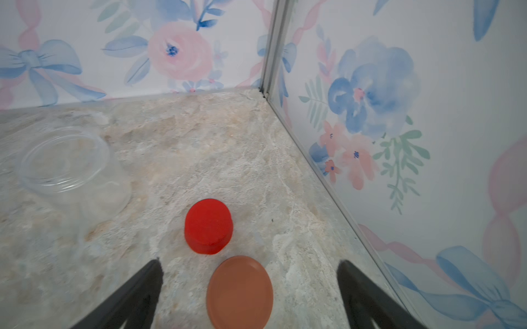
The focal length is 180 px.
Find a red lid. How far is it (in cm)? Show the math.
Location: (208, 225)
Edges: (184, 225), (233, 227)
Size in pixels = sqrt((233 - 184)^2 + (227 - 225)^2) = 49 px
Actual size ≈ 6.7 cm
Depth = focal length * actual size / size in pixels = 180 * 6.7 / 49 = 24.6 cm
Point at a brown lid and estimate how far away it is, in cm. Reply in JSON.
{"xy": [239, 290], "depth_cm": 22.7}
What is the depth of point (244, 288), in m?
0.23
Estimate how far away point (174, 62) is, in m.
0.45
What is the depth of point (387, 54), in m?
0.25
